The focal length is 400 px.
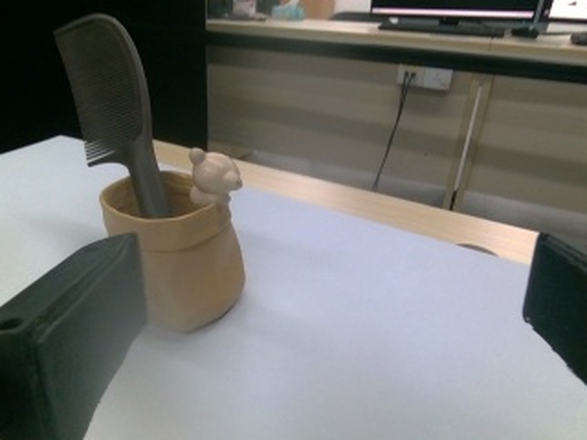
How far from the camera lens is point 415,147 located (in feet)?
4.71

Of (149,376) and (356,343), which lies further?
(356,343)

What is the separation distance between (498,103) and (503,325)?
3.993 feet

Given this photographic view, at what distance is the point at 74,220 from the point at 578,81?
1.04 meters

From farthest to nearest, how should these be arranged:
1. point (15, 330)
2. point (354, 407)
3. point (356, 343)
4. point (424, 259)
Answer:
point (424, 259) → point (356, 343) → point (354, 407) → point (15, 330)

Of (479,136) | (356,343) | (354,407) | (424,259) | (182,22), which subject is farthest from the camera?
(479,136)

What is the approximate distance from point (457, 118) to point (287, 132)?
2.172 ft

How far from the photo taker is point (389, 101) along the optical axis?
55.01 inches

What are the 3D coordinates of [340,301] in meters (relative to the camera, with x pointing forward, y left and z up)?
(0.272, -0.032, -0.056)

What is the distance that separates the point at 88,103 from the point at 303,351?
0.21 meters

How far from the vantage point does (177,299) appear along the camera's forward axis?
0.763 ft

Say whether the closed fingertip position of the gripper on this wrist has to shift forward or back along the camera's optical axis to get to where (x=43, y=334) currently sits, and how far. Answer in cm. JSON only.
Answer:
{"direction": "back", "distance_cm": 5.8}

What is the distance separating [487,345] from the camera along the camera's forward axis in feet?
0.78

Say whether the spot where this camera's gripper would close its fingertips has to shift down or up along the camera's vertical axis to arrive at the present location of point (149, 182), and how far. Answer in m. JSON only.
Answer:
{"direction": "up", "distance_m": 0.030}

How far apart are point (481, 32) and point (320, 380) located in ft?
4.99

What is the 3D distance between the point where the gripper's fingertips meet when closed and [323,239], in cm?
23.0

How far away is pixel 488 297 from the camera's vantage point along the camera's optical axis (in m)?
0.28

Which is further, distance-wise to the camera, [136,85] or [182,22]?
[182,22]

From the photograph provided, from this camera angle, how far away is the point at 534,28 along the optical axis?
1.41 m

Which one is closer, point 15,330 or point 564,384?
point 15,330

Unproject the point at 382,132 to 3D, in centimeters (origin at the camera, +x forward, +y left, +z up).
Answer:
(146.1, -32.8, 32.0)

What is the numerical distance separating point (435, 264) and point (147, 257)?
212mm

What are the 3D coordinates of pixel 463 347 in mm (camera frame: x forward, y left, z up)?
(238, -102, -77)

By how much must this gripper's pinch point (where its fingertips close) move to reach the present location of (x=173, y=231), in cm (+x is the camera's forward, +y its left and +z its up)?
(10.3, 7.5, 0.0)

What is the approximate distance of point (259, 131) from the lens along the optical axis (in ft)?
5.60

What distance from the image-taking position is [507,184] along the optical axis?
1.35 metres

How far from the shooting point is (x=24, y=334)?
2.06 inches
